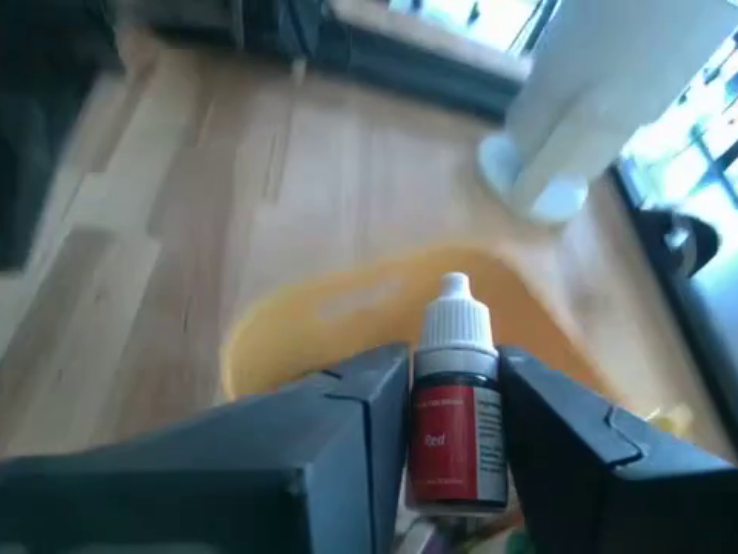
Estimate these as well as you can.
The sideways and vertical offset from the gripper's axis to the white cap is 0.2 cm to the left and 1.2 cm up.
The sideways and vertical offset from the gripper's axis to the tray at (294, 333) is 5.8 cm to the left and 3.7 cm down.
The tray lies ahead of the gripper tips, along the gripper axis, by 8.7 cm.
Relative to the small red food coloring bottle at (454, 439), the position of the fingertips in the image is higher.
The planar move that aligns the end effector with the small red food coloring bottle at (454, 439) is 0.3 cm to the left and 0.2 cm down.
